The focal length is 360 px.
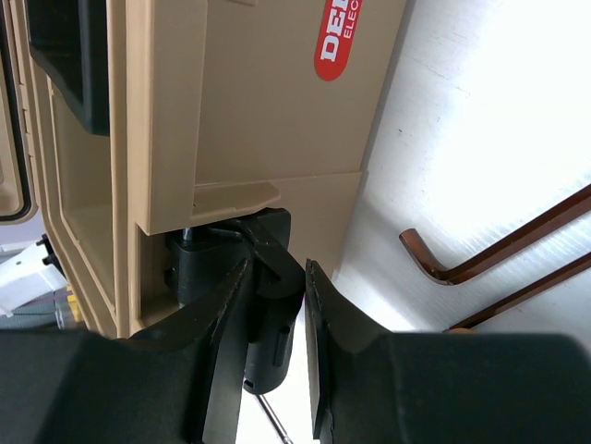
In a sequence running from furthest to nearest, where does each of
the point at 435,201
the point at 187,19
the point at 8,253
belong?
the point at 8,253 → the point at 435,201 → the point at 187,19

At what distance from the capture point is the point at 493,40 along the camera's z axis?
0.189 metres

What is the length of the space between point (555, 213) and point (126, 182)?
0.200 m

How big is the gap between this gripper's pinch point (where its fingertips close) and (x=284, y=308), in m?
0.026

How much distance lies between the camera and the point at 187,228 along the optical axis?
148mm

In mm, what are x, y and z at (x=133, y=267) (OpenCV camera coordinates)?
(-69, 17, 154)

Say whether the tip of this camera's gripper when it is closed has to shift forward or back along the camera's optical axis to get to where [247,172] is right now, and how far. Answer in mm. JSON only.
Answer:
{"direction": "forward", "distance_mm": 27}

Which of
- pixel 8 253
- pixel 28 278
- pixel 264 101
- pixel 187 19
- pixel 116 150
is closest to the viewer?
pixel 187 19

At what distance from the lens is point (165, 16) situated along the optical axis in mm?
105

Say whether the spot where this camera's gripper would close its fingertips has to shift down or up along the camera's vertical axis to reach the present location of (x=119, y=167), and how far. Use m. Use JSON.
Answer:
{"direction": "up", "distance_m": 0.039}

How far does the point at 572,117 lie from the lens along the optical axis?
6.70 inches

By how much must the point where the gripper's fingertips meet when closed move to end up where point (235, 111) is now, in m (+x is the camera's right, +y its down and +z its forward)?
(-0.020, -0.067, 0.008)

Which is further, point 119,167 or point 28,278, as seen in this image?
point 28,278

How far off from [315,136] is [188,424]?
0.549ft

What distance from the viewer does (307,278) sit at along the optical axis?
4.89 inches

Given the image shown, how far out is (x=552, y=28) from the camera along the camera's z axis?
170 millimetres

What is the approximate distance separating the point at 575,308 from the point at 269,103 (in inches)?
7.23

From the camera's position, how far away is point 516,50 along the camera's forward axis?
0.182 meters

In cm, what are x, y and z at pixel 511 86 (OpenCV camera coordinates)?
(11.2, -7.3, 18.7)

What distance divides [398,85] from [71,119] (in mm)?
262

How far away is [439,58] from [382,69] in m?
0.033

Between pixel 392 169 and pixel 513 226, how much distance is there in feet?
0.273

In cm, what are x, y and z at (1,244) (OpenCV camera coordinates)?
(-66.6, 3.9, 80.9)

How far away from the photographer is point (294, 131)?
18.7cm

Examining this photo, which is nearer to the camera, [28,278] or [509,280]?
[509,280]

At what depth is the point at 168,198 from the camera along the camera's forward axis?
0.131 metres

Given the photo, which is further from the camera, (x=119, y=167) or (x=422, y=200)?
(x=422, y=200)
